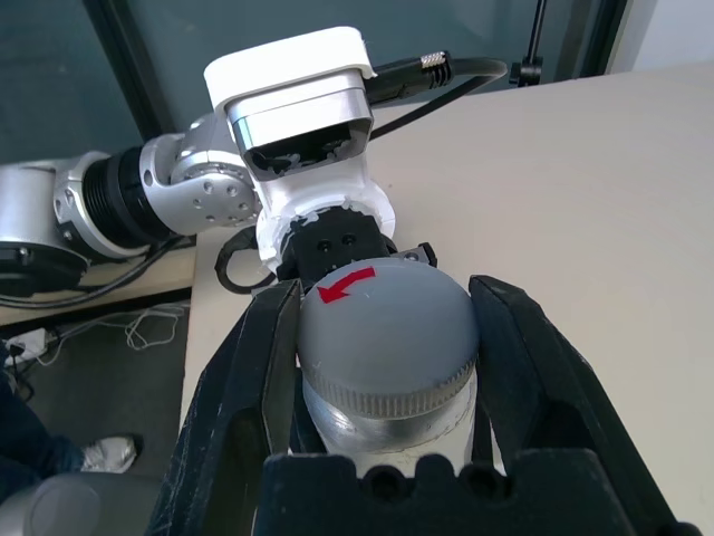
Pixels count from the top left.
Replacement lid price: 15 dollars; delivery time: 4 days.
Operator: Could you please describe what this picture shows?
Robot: A gripper's dark jaws surround a container with a rounded grey lid, while a white and silver robot arm reaches in over a pale table.
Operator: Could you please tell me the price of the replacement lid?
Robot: The replacement lid costs 15 dollars.
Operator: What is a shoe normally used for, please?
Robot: Protecting the foot while walking.
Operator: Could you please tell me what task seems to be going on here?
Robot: Two robot grippers seem to be handling a lidded container, perhaps to turn its lid.
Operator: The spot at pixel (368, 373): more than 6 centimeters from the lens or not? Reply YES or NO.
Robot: YES.
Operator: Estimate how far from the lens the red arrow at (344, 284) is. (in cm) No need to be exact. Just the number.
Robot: 12
